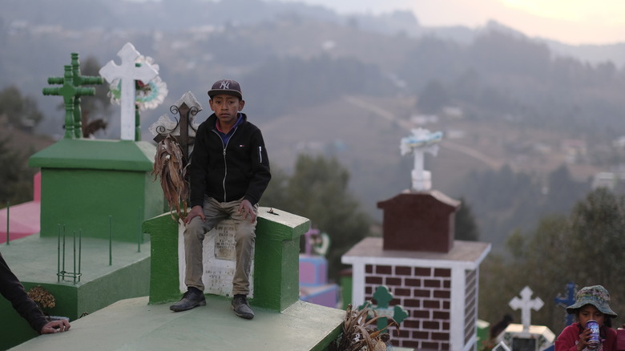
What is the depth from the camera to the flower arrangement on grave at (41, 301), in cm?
804.7
